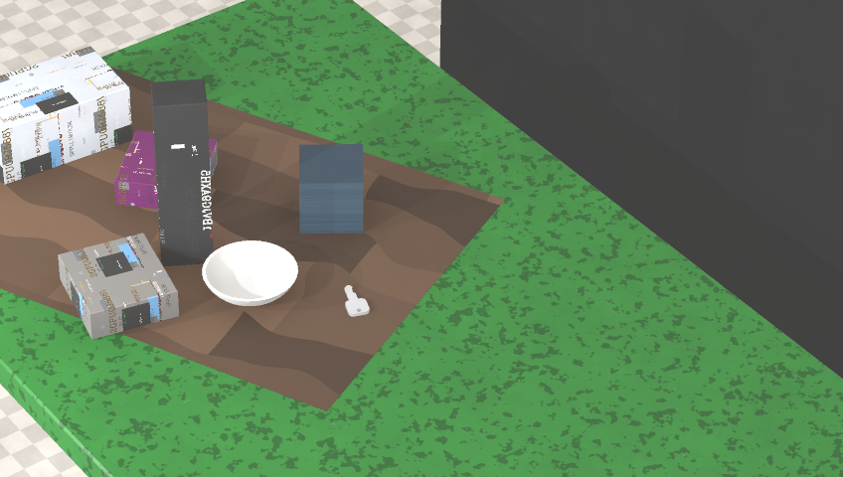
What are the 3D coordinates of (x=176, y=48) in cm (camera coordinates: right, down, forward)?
(-23.2, -18.0, 263.1)

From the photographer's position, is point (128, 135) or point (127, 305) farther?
point (128, 135)

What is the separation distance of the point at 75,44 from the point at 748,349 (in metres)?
1.968

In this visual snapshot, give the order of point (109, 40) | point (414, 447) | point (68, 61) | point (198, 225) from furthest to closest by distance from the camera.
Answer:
point (109, 40) → point (68, 61) → point (198, 225) → point (414, 447)

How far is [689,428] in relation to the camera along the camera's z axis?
222.6 centimetres

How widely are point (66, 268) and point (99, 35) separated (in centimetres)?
180.0

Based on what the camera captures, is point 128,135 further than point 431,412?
Yes

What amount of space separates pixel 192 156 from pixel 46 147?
213mm

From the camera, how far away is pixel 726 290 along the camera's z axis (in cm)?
236.1

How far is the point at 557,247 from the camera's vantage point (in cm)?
240.3

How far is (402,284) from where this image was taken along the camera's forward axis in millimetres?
2361

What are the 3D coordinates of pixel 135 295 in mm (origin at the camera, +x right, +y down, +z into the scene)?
(-237, 47, 2301)

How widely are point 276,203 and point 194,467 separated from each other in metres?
0.342

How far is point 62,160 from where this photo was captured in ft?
8.143

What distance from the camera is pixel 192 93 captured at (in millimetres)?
2284

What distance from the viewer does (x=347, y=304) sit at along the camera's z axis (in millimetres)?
2335

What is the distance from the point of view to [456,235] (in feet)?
7.923
